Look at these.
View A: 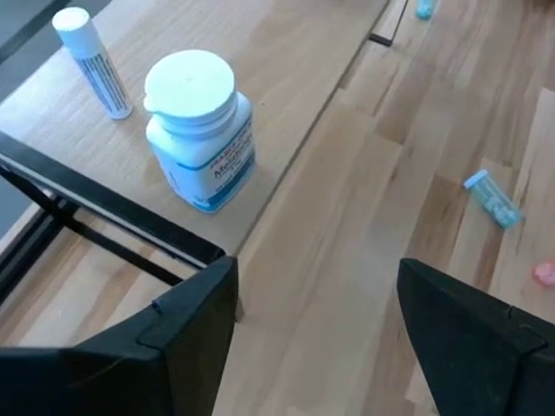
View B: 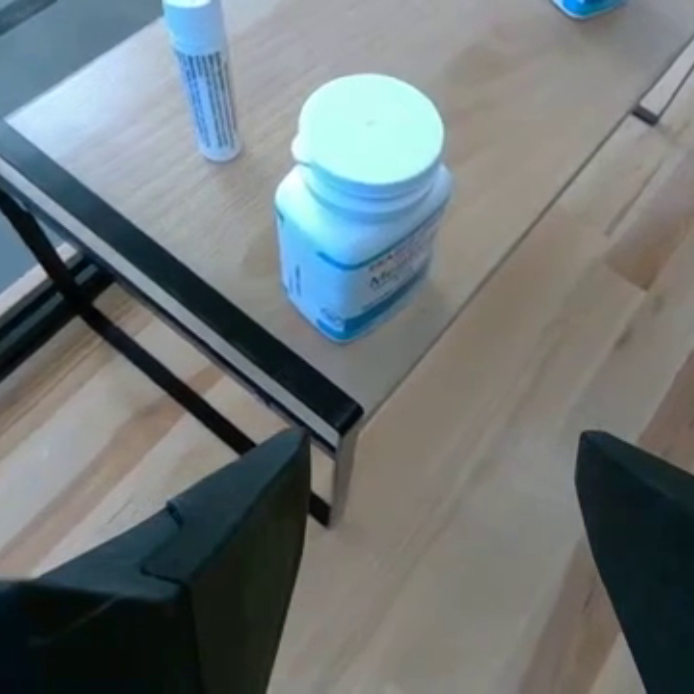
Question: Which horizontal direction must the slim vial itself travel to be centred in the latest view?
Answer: Right.

